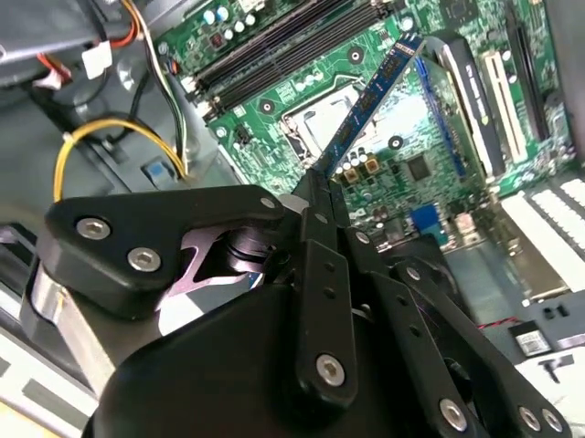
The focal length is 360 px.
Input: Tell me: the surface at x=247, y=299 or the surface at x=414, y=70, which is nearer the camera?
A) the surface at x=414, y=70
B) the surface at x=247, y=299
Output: B)
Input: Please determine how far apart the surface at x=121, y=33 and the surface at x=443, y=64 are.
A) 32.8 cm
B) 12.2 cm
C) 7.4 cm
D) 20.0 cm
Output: D)
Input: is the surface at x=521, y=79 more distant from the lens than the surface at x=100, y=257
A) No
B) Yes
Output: B)
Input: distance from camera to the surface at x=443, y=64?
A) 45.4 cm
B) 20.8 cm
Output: B)
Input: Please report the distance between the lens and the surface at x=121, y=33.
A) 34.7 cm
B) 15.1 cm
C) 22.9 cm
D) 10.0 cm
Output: C)
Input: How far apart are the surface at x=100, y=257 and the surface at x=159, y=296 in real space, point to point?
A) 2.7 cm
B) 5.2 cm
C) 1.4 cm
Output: C)
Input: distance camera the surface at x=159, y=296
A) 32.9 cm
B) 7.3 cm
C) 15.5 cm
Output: B)
